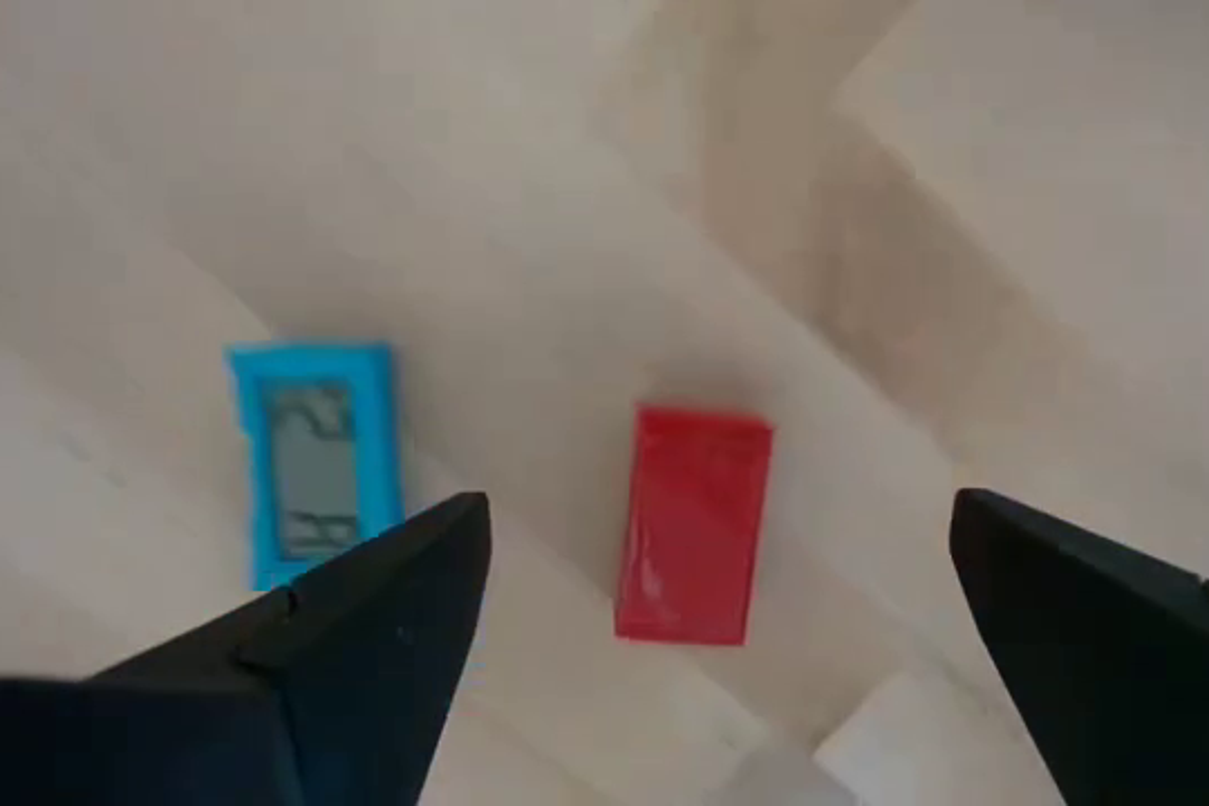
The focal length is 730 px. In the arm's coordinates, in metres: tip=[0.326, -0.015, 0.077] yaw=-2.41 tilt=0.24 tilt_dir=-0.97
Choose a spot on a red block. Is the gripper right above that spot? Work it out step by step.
Red block: pixel (701, 451)
Where the gripper would land: (695, 433)
Offset right in the image ≈ 0.002 m
Offset up in the image ≈ -0.005 m
Image right, in the arm's axes = (cos(yaw), sin(yaw)) = (cos(-2.41), sin(-2.41)) = (-0.744, -0.668)
Image up, in the arm's axes = (-sin(yaw), cos(yaw)) = (0.668, -0.744)
Move = offset right × image right + offset up × image up = 0.002 × (-0.744, -0.668) + (-0.005) × (0.668, -0.744) = (-0.005, 0.002) m
New position = tip + move = (0.326, -0.015) + (-0.005, 0.002) = (0.321, -0.013) m
Length of the move = √((-0.005)² + 0.002²) = 0.005 m
Lined up (within 0.02 m)? 0.005 < 0.02, so yes
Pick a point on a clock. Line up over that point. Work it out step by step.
Clock: pixel (314, 388)
Where the gripper would land: (695, 433)
Offset right in the image ≈ -0.094 m
Offset up in the image ≈ 0.012 m
Image right, in the arm's axes = (cos(yaw), sin(yaw)) = (cos(-2.41), sin(-2.41)) = (-0.744, -0.668)
Image up, in the arm's axes = (-sin(yaw), cos(yaw)) = (0.668, -0.744)
Move = offset right × image right + offset up × image up = -0.094 × (-0.744, -0.668) + 0.012 × (0.668, -0.744) = (0.078, 0.054) m
New position = tip + move = (0.326, -0.015) + (0.078, 0.054) = (0.404, 0.039) m
Length of the move = √(0.078² + 0.054²) = 0.095 m
Already lined up (within 0.02 m)? 0.095 ≥ 0.02, so no
